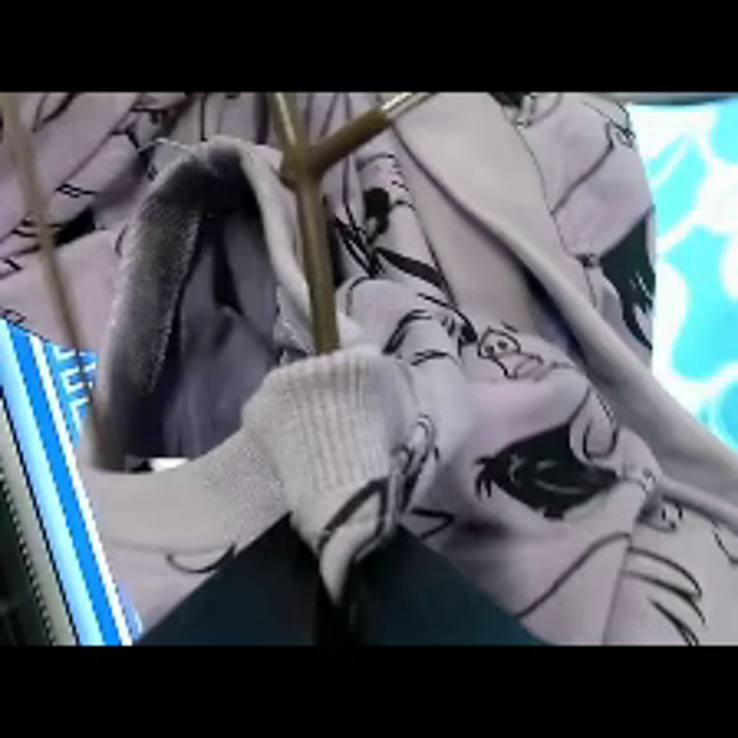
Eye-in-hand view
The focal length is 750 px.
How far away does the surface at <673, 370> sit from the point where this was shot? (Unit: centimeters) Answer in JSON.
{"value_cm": 39.9}

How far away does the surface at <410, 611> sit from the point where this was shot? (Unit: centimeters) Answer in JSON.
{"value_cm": 13.0}

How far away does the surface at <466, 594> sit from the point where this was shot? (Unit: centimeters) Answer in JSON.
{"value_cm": 13.6}

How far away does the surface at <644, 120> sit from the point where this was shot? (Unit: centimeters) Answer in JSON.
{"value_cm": 38.9}

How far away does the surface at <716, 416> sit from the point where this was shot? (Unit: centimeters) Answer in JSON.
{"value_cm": 39.8}

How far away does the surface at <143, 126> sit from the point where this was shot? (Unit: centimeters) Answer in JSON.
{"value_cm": 35.7}

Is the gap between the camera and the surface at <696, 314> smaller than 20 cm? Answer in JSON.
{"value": false}

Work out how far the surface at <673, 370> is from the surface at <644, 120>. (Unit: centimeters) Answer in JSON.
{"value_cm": 13.0}

